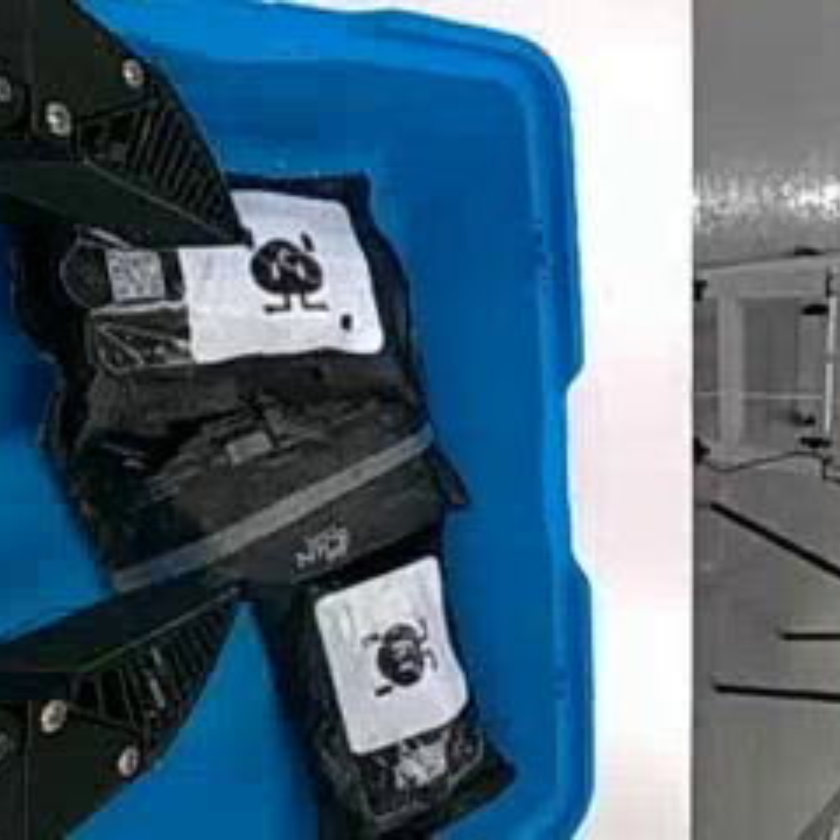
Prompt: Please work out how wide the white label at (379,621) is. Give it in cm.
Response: approx. 5 cm

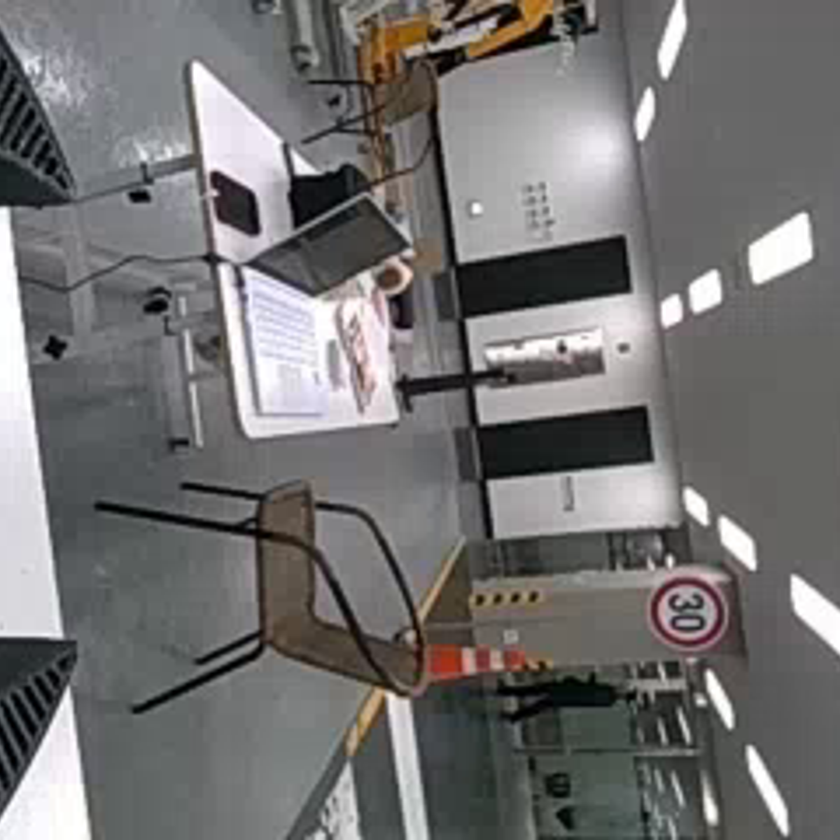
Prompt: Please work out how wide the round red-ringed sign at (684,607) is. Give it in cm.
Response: approx. 45 cm

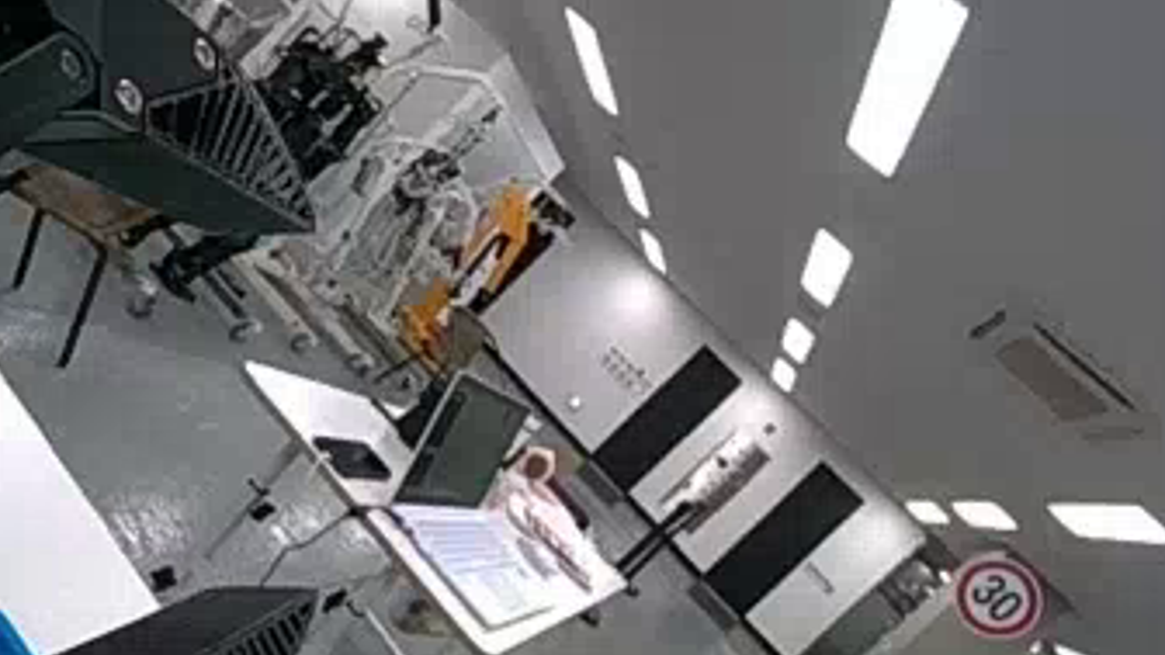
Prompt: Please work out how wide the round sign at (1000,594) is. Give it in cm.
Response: approx. 46 cm

